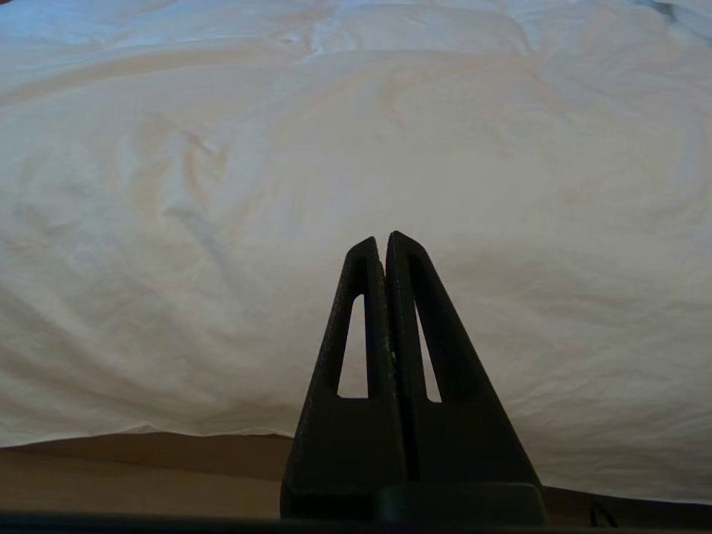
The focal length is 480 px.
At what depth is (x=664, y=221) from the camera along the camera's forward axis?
35.7 cm

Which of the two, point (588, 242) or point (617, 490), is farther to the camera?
point (617, 490)

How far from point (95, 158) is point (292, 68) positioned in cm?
27.0

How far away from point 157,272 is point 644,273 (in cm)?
36.3

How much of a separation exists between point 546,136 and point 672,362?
0.668 feet

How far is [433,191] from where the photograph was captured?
0.38 m

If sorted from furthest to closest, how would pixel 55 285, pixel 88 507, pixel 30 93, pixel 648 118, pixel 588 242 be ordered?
pixel 88 507 > pixel 30 93 > pixel 648 118 > pixel 55 285 > pixel 588 242

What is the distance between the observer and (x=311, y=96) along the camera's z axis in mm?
508

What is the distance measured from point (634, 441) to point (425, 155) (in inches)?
10.84

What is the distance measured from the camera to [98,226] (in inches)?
15.45

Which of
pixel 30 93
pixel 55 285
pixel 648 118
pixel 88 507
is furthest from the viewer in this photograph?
pixel 88 507

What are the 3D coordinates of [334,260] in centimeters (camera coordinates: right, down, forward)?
(-1.6, -0.4, 36.0)

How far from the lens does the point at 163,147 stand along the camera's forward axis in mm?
432

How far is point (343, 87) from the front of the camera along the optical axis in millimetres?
522

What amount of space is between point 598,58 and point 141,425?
656 mm

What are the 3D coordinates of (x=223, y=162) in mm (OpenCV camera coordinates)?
(-116, -92, 423)

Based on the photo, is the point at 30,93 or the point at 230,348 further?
the point at 30,93

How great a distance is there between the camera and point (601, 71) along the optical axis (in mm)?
540

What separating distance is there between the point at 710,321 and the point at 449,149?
0.752 ft

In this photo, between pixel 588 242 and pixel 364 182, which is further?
pixel 364 182

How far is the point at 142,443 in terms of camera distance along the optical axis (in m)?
0.76

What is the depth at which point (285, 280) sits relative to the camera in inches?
14.25

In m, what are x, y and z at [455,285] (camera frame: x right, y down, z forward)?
(0.072, 0.013, 0.354)
